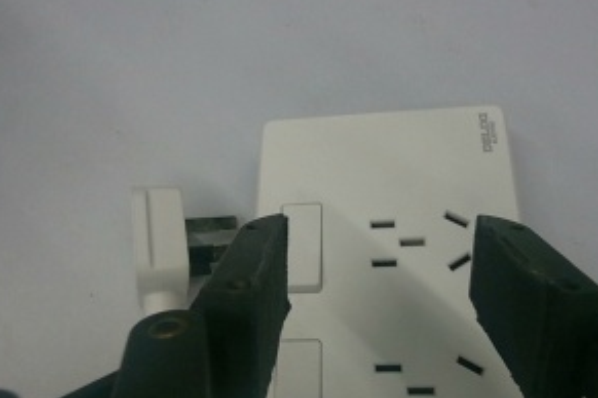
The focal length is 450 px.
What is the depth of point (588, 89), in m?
0.17
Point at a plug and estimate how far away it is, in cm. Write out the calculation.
Location: (159, 247)
Edge pixels: (136, 252), (185, 248)
Size in the image = sqrt((185 - 136)^2 + (252 - 248)^2) = 49 px
True size: about 1.4 cm
Depth = focal length * true size / size in the image = 450 * 1.4 / 49 = 12.9 cm
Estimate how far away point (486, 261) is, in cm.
9.2
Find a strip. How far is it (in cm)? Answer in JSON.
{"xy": [389, 286], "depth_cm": 13.5}
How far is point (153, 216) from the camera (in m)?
0.14
